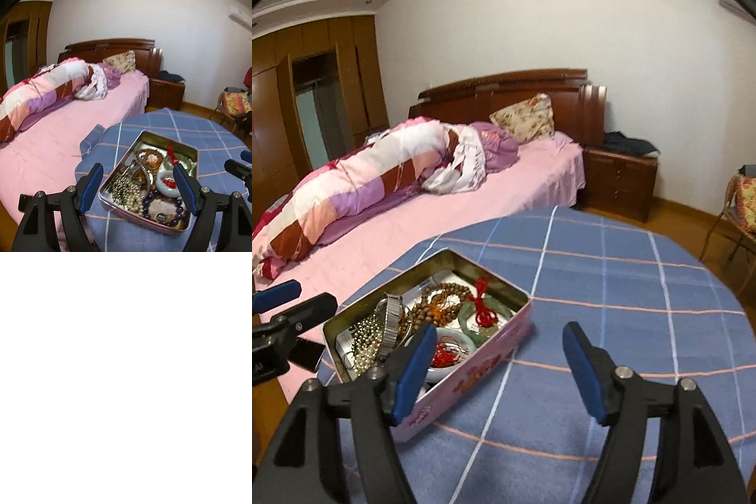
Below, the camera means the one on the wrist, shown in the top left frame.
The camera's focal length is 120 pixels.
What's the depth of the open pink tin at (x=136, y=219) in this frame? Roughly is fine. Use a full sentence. The range from the camera to the open pink tin at (x=136, y=219) is 13 cm.
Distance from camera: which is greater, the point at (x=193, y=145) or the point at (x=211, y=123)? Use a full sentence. Measured from the camera, the farther of the point at (x=193, y=145) and the point at (x=211, y=123) is the point at (x=211, y=123).
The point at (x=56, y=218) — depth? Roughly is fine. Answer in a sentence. The distance between the camera and the point at (x=56, y=218) comes out to 22 cm.
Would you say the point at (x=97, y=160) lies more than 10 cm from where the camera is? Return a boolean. True
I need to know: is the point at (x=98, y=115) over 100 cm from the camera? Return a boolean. False
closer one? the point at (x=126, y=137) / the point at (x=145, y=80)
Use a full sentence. Of the point at (x=126, y=137) and the point at (x=145, y=80), the camera is closer to the point at (x=126, y=137).
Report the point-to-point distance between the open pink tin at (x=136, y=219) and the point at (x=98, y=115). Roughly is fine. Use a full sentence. The direct distance between the open pink tin at (x=136, y=219) and the point at (x=98, y=115) works out to 65 cm.
